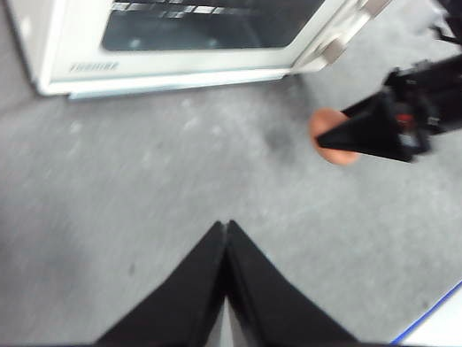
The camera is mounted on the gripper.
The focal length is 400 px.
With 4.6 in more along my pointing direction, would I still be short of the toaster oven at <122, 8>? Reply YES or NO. YES
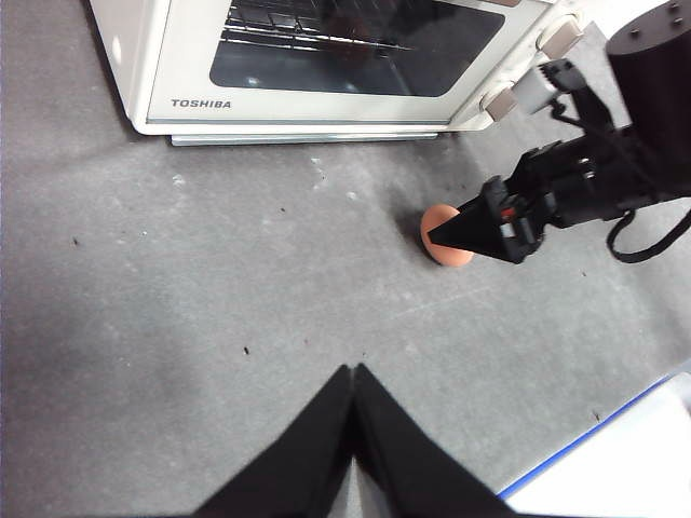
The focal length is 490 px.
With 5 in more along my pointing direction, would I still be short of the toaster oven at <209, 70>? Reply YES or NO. YES
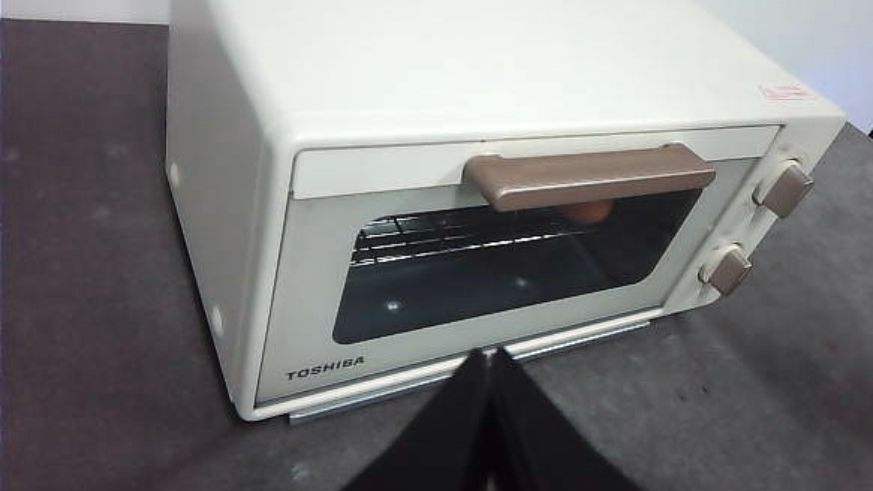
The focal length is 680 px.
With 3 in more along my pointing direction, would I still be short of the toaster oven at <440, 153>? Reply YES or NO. YES
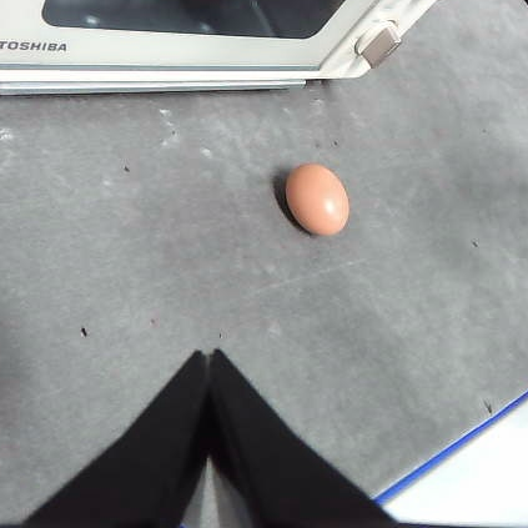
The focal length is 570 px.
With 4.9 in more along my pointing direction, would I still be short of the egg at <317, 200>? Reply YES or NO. YES
